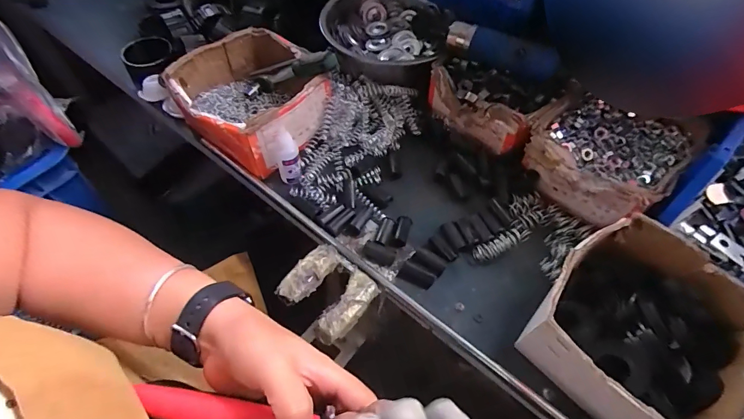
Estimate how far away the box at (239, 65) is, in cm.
47.4
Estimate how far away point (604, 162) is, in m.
0.408
